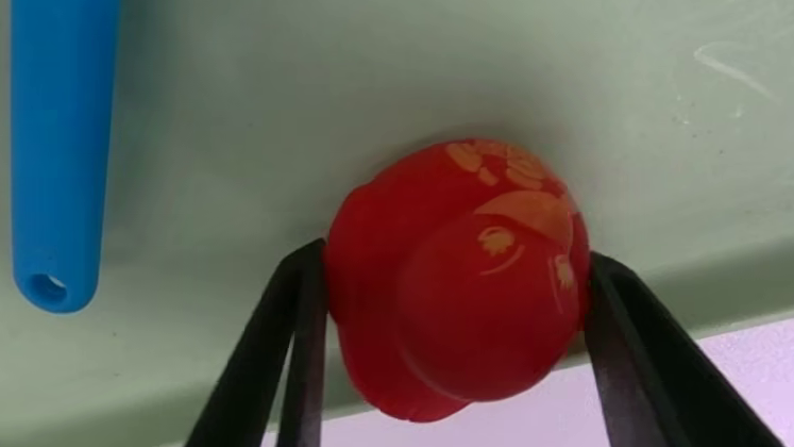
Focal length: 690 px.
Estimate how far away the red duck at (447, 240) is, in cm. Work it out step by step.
True size ≈ 4.6 cm
Edges: (419, 150), (498, 399)
Size in pixels = √((498 - 419)² + (399 - 150)²) = 261 px
Distance from the camera = focal length × true size / size in pixels = 690 × 4.6 / 261 = 12.2 cm
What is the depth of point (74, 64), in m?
0.096
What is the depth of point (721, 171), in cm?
12.0
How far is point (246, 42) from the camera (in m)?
0.110
